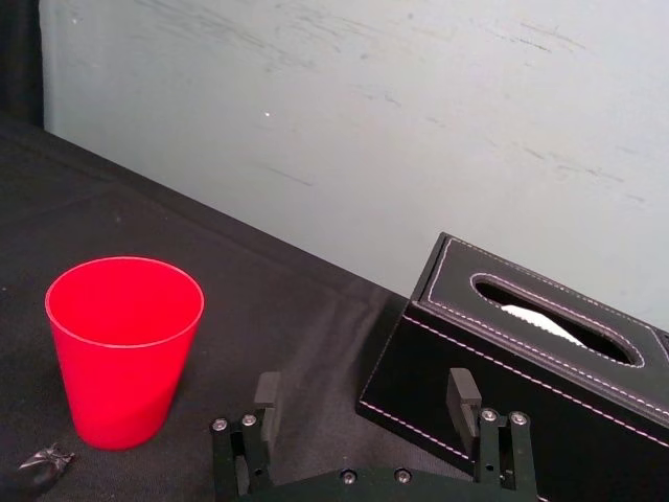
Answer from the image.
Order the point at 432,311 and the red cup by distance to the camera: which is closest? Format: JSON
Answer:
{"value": "red cup"}
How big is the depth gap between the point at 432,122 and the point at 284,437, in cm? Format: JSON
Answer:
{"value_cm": 37.7}
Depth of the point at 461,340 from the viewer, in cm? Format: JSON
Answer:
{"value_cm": 22.4}
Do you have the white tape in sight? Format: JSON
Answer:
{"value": false}
